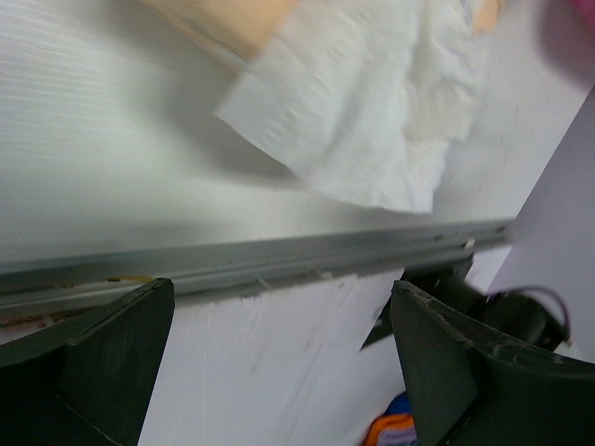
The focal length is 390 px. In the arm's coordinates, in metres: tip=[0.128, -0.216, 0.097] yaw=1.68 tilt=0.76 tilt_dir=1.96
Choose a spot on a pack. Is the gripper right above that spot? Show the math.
Pack: at (352, 90)
Spot straight below the gripper: (170, 195)
Offset right in the image: about 0.036 m
Offset up in the image: about 0.064 m
Image right, in the arm's axes = (cos(yaw), sin(yaw)) = (cos(1.68), sin(1.68)) = (-0.109, 0.994)
Image up, in the arm's axes = (-sin(yaw), cos(yaw)) = (-0.994, -0.109)
Move = offset right * image right + offset up * image up = 0.036 * (-0.109, 0.994) + 0.064 * (-0.994, -0.109) = (-0.068, 0.029) m
Goal = tip + move = (0.128, -0.216) + (-0.068, 0.029) = (0.060, -0.187) m
Distance to move = sqrt((-0.068)^2 + 0.029^2) = 0.074 m
Lined up (within 0.02 m)? 0.074 >= 0.02, so no
